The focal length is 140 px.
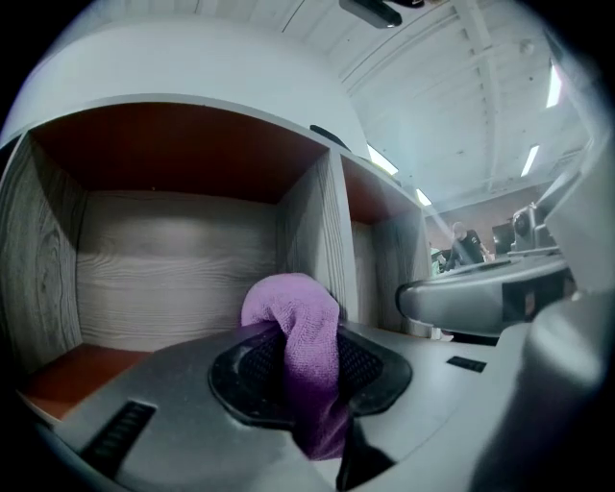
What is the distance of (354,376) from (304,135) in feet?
0.553

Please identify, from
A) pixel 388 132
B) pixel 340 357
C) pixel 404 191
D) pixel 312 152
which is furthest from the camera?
pixel 388 132

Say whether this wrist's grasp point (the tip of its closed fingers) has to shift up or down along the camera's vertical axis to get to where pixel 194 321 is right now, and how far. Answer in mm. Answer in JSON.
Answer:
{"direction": "down", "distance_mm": 39}

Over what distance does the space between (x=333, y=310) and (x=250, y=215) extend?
175 mm

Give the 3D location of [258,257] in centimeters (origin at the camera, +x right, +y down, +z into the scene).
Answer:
(-7.1, 1.5, 19.9)

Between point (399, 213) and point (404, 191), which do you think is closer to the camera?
point (404, 191)

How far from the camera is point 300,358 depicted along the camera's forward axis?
68mm

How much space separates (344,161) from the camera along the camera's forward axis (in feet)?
0.433

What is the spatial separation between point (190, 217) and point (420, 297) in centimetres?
24.2

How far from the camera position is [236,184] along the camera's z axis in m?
0.160

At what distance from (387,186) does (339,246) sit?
0.463 ft

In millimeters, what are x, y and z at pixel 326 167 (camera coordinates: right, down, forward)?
(16, -70, 118)

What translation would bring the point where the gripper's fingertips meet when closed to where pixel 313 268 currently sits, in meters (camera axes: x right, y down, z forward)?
(-0.003, -0.033, 0.021)

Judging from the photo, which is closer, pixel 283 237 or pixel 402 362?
pixel 402 362

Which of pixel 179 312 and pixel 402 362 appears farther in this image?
pixel 179 312

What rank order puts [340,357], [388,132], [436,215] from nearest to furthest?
[340,357], [388,132], [436,215]

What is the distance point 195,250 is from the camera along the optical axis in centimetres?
15.5

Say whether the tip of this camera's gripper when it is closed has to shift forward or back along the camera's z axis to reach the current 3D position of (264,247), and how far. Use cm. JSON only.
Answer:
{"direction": "forward", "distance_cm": 9.7}

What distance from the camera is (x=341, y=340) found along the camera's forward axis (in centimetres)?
7.7

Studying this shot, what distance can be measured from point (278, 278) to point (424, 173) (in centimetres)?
357.2

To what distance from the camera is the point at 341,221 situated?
105 mm

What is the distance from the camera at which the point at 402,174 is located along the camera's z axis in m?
2.456

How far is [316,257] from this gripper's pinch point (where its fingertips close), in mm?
47

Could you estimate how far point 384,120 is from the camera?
52.61 inches

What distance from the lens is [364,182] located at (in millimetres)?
169

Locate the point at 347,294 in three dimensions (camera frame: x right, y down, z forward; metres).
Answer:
(0.028, 0.034, 0.098)

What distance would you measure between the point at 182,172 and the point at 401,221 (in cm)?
38.7
